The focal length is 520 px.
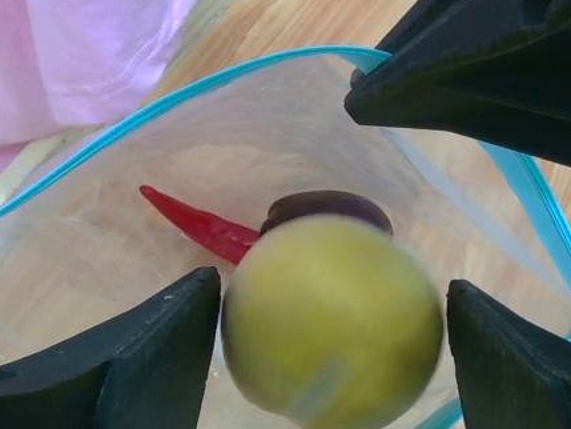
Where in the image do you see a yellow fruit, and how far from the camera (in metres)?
(334, 323), 0.121 metres

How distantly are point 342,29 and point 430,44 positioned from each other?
1.385 feet

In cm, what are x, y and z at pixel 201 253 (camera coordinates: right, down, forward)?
(-6.2, 3.0, 39.9)

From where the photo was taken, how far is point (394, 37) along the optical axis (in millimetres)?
127

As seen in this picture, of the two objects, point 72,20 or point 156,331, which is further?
point 72,20

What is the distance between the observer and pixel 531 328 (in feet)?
0.32

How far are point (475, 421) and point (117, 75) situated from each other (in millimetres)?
187

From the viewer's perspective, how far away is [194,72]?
0.46m

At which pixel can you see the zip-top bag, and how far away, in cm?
(100, 243), 39.4 cm

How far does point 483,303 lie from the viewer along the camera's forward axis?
0.11 meters

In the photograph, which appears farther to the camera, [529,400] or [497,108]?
[497,108]

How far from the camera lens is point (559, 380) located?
7.3cm

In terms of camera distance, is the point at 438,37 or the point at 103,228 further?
the point at 103,228

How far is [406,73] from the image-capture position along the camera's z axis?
0.391 feet

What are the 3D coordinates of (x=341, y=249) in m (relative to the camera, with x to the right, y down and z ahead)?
(0.014, 0.009, 0.130)

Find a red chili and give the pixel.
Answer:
[201, 224]

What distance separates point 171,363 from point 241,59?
0.41m

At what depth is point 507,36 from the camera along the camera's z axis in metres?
0.09

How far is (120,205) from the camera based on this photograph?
1.330ft

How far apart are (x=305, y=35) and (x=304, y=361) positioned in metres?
0.43
